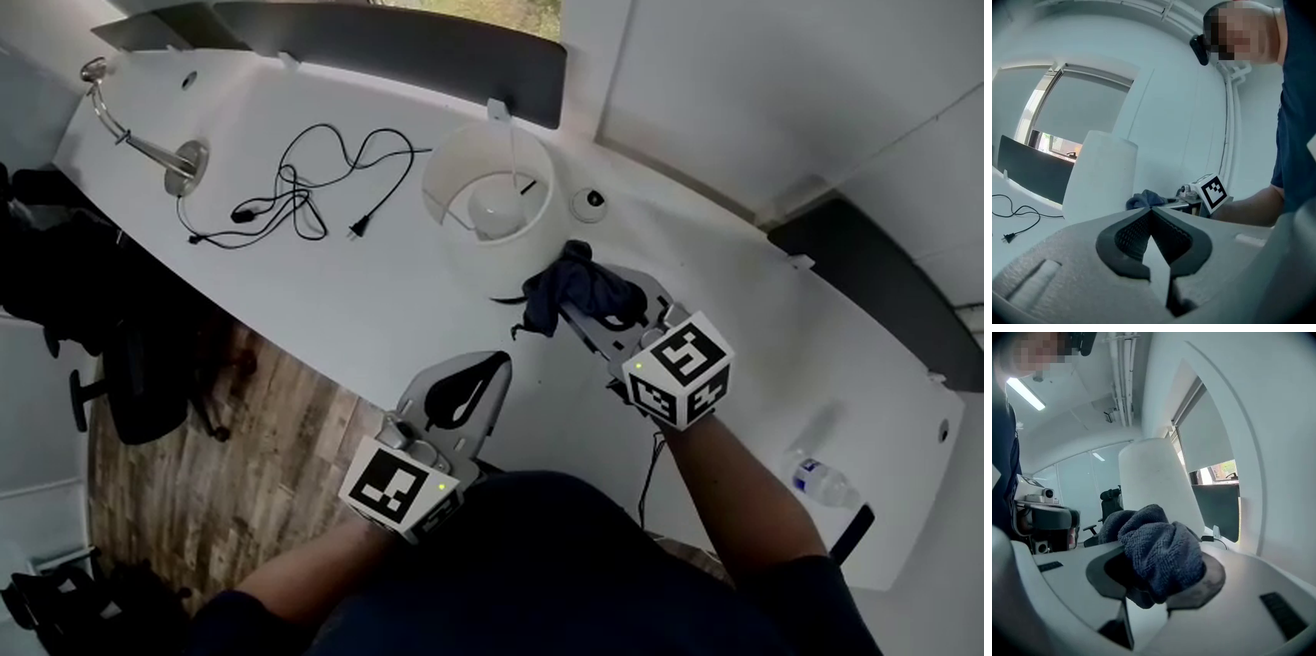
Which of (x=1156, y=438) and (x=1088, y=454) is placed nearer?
(x=1156, y=438)

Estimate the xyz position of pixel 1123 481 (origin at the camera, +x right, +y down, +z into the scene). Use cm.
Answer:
(-5.0, -2.1, 15.1)

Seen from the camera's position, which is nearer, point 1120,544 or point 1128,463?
point 1120,544

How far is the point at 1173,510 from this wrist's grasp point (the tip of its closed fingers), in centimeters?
4.4

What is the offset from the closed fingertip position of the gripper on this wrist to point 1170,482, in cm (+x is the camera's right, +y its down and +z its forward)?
(2.3, -6.6, 2.4)

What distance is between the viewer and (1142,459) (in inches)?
5.20

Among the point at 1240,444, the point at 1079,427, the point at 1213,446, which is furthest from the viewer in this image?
the point at 1079,427

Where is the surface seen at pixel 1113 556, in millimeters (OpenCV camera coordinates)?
(-32, 48, 64)

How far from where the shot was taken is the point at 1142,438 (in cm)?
238.1

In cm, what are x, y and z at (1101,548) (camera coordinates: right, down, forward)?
(-4.5, 4.7, 7.2)

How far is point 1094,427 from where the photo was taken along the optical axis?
6.937ft

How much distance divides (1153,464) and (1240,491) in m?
0.374

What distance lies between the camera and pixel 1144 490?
0.431 feet

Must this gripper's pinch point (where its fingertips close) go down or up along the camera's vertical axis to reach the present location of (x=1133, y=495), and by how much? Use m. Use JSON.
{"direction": "up", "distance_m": 0.049}

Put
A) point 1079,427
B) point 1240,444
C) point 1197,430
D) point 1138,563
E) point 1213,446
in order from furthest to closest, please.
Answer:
1. point 1079,427
2. point 1197,430
3. point 1213,446
4. point 1240,444
5. point 1138,563

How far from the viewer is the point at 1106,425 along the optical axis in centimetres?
216.9

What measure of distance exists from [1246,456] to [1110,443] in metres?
2.765

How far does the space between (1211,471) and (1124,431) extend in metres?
2.411

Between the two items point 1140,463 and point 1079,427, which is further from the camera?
point 1079,427

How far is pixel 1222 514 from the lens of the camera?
1.132 ft

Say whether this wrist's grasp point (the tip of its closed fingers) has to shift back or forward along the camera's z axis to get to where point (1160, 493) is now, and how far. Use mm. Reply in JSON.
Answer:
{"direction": "forward", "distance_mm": 21}

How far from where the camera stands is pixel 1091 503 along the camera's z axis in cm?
228.6

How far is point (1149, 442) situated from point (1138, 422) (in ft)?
9.667

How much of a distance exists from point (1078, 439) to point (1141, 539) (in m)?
3.278

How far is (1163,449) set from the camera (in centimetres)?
13.7

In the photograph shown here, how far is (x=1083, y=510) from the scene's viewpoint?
226.4 cm

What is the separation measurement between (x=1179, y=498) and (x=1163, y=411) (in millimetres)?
1056
